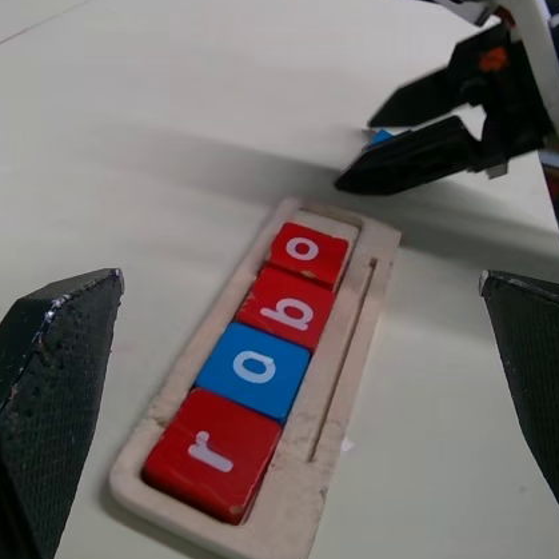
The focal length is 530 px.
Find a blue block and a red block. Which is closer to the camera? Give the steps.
Blue block: pixel (256, 368), depth ~ 17.6 cm
Red block: pixel (208, 460), depth ~ 14.8 cm
Comparison: 14.8 < 17.6
Closer: red block
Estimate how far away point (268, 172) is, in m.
0.29
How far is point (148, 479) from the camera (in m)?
0.14
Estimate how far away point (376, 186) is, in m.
0.28
